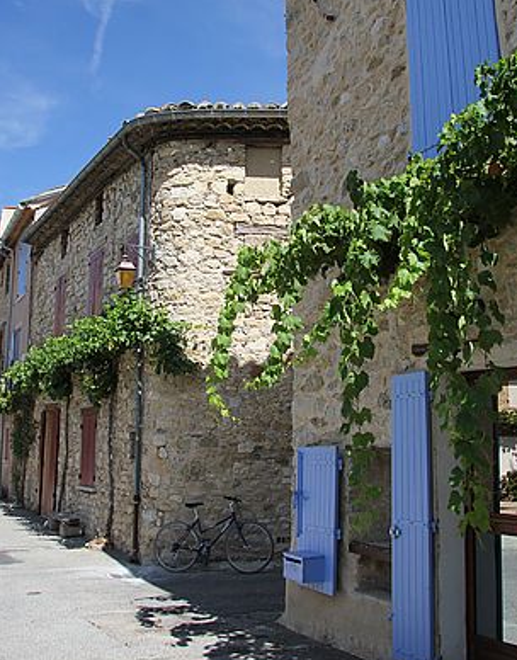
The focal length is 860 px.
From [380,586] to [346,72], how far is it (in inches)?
161

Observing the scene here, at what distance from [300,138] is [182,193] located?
4058 mm

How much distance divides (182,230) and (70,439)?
17.3 ft

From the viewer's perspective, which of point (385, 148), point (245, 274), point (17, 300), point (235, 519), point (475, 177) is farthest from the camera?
point (17, 300)

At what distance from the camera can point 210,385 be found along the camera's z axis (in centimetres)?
581

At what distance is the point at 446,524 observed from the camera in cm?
557

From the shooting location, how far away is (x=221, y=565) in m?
11.1

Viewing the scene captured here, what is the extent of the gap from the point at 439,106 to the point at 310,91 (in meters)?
2.22

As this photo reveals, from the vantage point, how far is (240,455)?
1134 cm

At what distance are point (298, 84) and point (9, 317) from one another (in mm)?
16831

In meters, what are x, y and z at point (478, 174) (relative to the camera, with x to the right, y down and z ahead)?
(1.14, -0.81, 4.38)

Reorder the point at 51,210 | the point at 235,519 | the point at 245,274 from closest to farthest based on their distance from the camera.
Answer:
the point at 245,274 < the point at 235,519 < the point at 51,210

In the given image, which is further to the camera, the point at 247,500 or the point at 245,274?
the point at 247,500

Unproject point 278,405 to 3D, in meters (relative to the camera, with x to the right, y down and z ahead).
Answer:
(0.26, 1.00, 11.54)

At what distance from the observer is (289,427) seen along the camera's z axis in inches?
455

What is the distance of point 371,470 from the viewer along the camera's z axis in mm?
6767

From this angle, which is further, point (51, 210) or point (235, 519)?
point (51, 210)

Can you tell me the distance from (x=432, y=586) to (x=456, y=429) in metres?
1.79

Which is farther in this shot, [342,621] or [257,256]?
[342,621]

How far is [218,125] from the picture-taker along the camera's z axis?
37.5 ft

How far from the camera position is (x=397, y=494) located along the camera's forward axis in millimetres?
5865

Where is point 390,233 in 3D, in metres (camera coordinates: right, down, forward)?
(0.74, -0.54, 4.79)

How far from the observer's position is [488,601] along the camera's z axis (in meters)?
5.77
